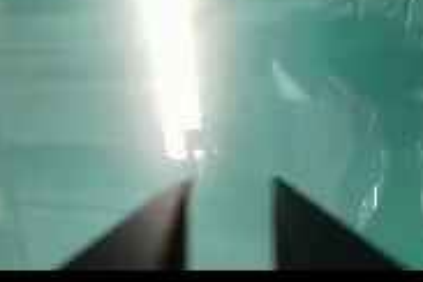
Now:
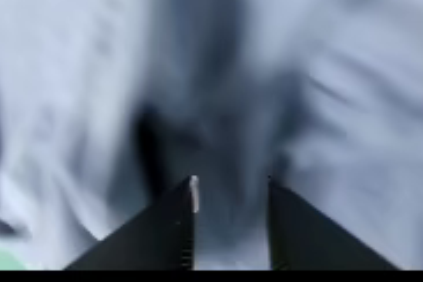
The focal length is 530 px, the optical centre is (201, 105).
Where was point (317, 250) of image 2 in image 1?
on the gripper
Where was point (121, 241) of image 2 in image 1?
on the gripper
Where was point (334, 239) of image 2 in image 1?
on the gripper
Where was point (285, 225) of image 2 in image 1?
on the gripper
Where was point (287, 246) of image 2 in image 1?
on the gripper
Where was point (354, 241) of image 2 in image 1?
on the gripper
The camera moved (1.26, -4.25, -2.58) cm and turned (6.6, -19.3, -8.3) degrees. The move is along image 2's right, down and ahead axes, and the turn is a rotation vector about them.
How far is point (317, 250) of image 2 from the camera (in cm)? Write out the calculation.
Match in image 1: it moves with the camera, so can't triangulate
Estimated depth ≈ 13.4 cm
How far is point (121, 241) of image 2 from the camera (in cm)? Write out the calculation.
Match in image 1: it moves with the camera, so can't triangulate
Estimated depth ≈ 14.2 cm
